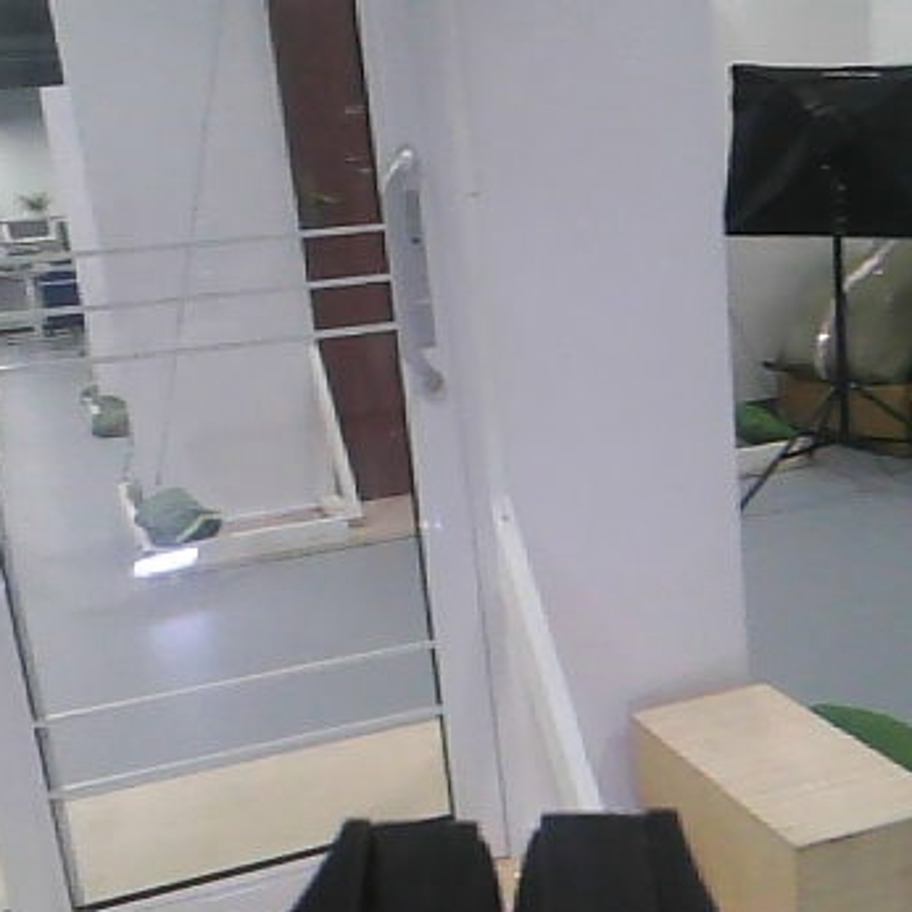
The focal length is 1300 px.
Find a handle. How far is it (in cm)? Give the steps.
Pixel: (404, 204)
Edge pixels: (398, 152), (424, 390)
Apparent span = sqrt((424 - 398)**2 + (390 - 152)**2) = 239 px
Real span ~ 31.2 cm
Distance = focal length * real span / apparent span = 1300 * 31.2 / 239 = 169.7 cm
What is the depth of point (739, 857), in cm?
173.7
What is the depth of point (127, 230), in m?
1.652
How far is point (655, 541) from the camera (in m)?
1.992
